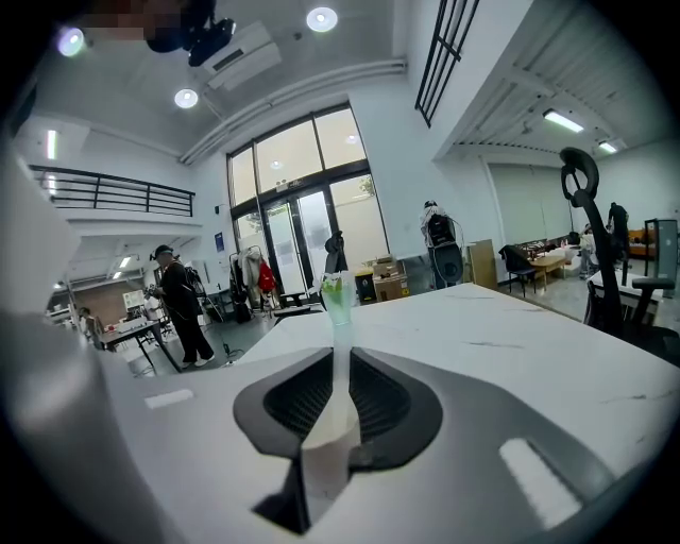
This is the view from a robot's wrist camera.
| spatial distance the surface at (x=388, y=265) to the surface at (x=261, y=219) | 2.90 m |
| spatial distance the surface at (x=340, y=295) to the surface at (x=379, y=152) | 3.21 m |
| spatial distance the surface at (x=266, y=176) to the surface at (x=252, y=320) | 3.33 m |
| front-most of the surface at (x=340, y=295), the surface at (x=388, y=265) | The surface at (x=340, y=295) |
